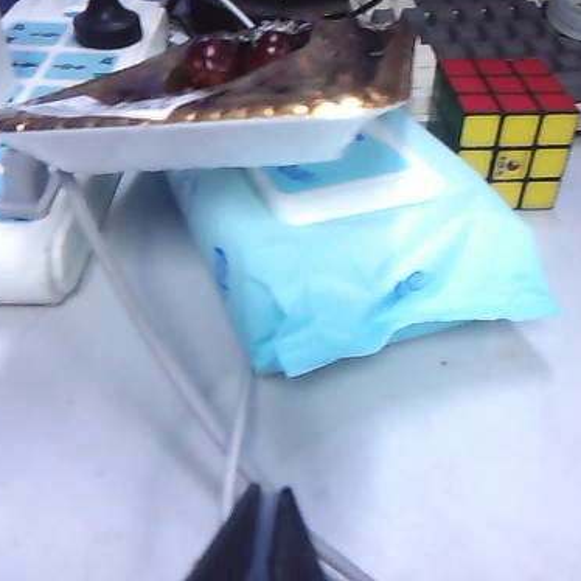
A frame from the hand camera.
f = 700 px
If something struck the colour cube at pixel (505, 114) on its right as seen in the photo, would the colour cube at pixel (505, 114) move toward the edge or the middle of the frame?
The middle

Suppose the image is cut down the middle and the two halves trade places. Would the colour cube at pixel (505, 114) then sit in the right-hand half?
No

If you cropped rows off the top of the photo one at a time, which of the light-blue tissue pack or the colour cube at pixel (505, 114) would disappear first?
The colour cube

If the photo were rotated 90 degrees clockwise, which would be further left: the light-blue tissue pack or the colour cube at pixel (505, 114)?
The light-blue tissue pack

